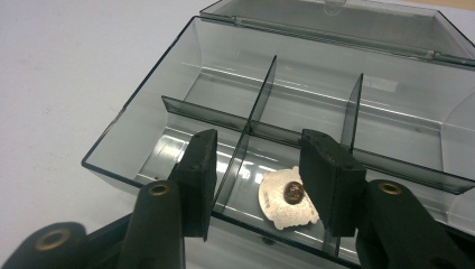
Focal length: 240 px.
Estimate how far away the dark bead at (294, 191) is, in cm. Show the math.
Real span ≈ 1.3 cm
Edges: (294, 182), (294, 204)
Apparent span = 204 - 182 = 22 px
Distance from the camera = focal length * real span / apparent span = 240 * 1.3 / 22 = 14.2 cm
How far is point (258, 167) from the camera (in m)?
0.153
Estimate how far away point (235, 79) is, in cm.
19.7
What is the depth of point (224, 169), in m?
0.154
